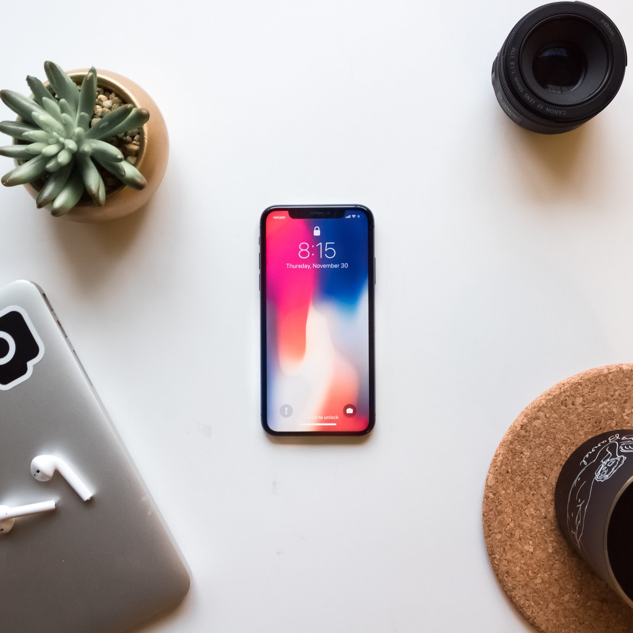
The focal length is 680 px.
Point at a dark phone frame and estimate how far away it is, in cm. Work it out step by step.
Position in the image: (372, 292)
Edge pixels: (314, 434), (316, 206)
Apparent span = sqrt((316 - 314)^2 + (434 - 206)^2) = 228 px
Real span ≈ 14.1 cm
Distance = focal length * real span / apparent span = 680 * 14.1 / 228 = 42.1 cm
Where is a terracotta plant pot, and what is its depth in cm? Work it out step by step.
Position in the image: (143, 163)
Edge pixels: (115, 219), (139, 86)
Apparent span = sqrt((139 - 115)^2 + (219 - 86)^2) = 135 px
Real span ≈ 7.5 cm
Distance = focal length * real span / apparent span = 680 * 7.5 / 135 = 37.8 cm
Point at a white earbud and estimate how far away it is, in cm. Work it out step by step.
Position in the image: (65, 471)
Edge pixels: (33, 459), (92, 493)
Apparent span = sqrt((92 - 33)^2 + (493 - 459)^2) = 68 px
Real span ≈ 4.0 cm
Distance = focal length * real span / apparent span = 680 * 4.0 / 68 = 40.0 cm
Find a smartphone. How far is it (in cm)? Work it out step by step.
Position in the image: (316, 320)
Edge pixels: (316, 206), (318, 434)
Apparent span = sqrt((318 - 316)^2 + (434 - 206)^2) = 228 px
Real span ≈ 14.2 cm
Distance = focal length * real span / apparent span = 680 * 14.2 / 228 = 42.4 cm
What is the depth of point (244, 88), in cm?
42.7
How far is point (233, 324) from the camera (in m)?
0.428
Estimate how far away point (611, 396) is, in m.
0.415
